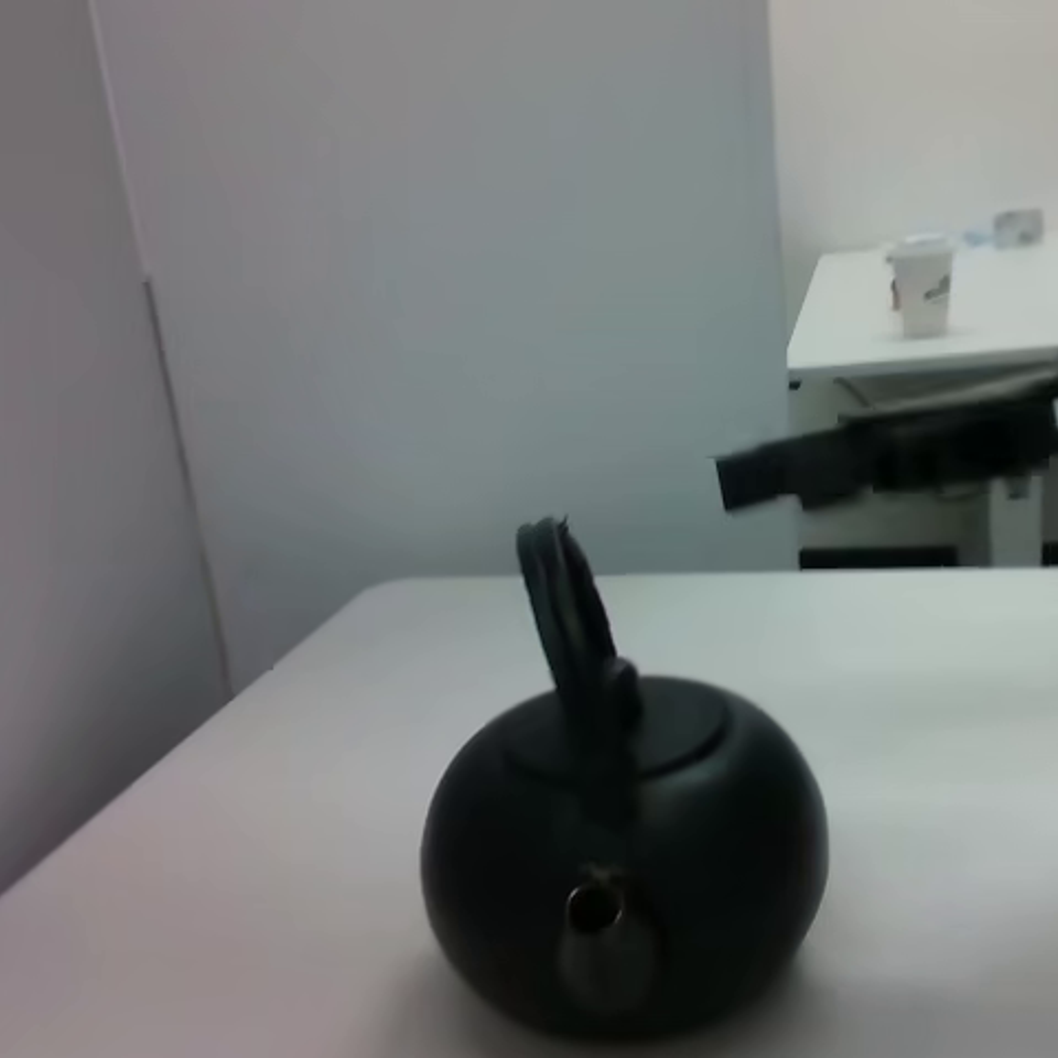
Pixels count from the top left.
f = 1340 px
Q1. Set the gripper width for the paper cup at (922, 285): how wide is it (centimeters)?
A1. ~7.7 centimeters

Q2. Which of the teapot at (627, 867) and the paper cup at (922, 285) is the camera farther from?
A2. The paper cup

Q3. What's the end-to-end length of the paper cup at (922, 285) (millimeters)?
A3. ~127 millimeters

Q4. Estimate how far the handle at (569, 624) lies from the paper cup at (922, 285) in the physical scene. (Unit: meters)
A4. ~1.443 meters

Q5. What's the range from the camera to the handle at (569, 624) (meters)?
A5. ~0.420 meters

